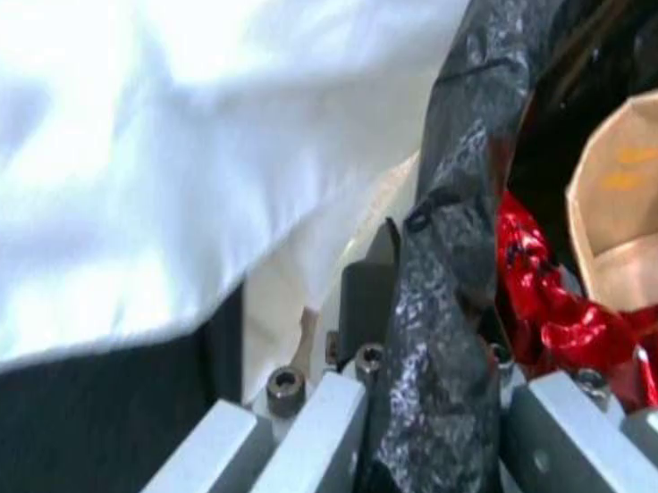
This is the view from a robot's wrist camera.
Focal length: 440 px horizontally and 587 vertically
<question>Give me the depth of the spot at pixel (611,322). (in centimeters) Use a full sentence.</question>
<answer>From the viewpoint of this photo, the spot at pixel (611,322) is 11.6 centimeters away.</answer>
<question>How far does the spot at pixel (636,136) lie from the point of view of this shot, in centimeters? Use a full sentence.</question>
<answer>The spot at pixel (636,136) lies at roughly 16.4 centimeters from the camera.</answer>
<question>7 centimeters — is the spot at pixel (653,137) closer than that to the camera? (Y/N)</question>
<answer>N.</answer>
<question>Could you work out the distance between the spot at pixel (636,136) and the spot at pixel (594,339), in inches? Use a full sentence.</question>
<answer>The actual distance between the spot at pixel (636,136) and the spot at pixel (594,339) is close to 3.4 inches.</answer>
